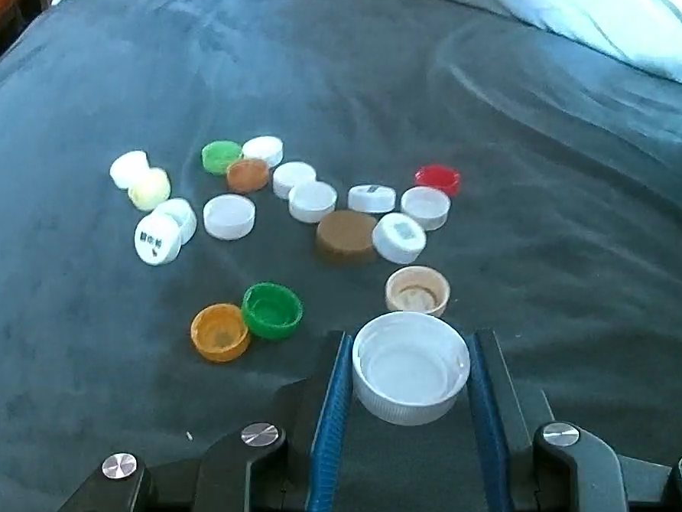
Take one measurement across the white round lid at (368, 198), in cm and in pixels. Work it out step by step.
Physical size ≈ 3.0 cm
Opposite edges: (348, 196), (395, 202)
Apparent size = √((395 - 348)² + (202 - 196)²) = 47 px
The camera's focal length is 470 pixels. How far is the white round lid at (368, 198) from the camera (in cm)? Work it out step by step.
Distance = focal length · physical size / apparent size = 470 · 3.0 / 47 = 30.0 cm
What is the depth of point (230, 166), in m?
0.310
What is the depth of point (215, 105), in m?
0.380
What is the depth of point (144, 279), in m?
0.244
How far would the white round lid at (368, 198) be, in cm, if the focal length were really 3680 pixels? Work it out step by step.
Distance = focal length · physical size / apparent size = 3680 · 3.0 / 47 = 234.9 cm
